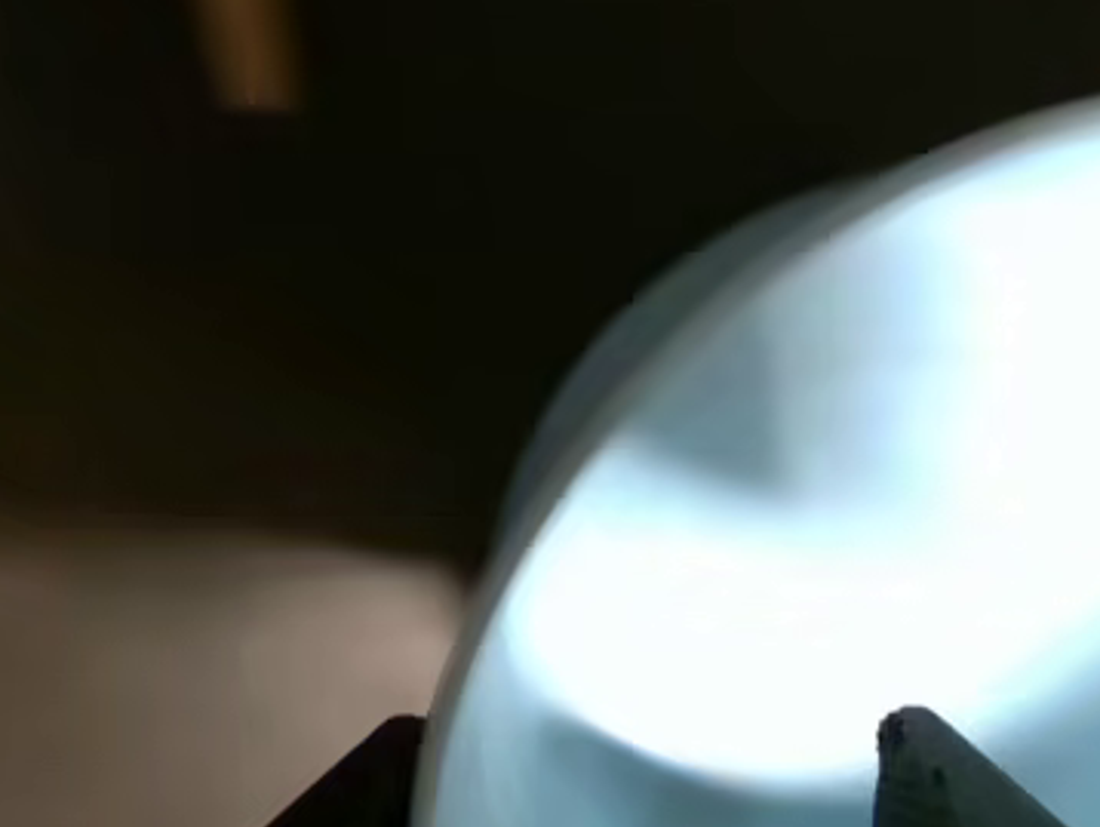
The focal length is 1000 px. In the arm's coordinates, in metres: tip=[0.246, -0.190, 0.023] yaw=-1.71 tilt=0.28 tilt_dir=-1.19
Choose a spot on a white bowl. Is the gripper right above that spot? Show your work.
White bowl: pixel (1086, 447)
Spot straight below the gripper: (576, 621)
Gap right in the image ~ 0.067 m
Gap up in the image ~ 0.018 m
Image right, in the arm's axes = (cos(yaw), sin(yaw)) = (cos(-1.71), sin(-1.71)) = (-0.139, -0.990)
Image up, in the arm's axes = (-sin(yaw), cos(yaw)) = (0.990, -0.139)
Move = gap right * image right + gap up * image up = 0.067 * (-0.139, -0.990) + 0.018 * (0.990, -0.139) = (0.009, -0.069) m
Target = tip + move = (0.246, -0.190) + (0.009, -0.069) = (0.255, -0.259) m
Length of the move = sqrt(0.009**2 + (-0.069)**2) = 0.070 m
Lined up (within 0.02 m)? 0.070 >= 0.02, so no
